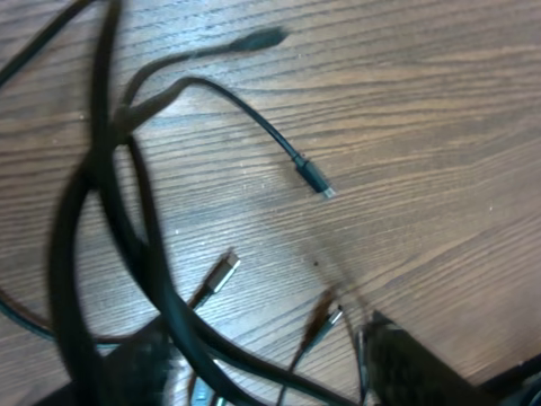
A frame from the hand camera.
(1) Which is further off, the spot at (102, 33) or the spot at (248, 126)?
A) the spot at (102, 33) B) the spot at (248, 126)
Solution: B
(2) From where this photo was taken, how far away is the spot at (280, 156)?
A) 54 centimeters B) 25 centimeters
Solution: B
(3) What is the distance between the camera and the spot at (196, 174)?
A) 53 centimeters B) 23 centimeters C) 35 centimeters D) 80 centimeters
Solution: B
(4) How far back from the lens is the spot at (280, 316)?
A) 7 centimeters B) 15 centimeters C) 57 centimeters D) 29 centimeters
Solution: D
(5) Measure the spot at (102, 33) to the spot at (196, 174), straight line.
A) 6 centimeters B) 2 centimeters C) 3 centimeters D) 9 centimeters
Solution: D
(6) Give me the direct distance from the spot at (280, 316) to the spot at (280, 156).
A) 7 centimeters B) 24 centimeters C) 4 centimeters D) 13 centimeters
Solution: D
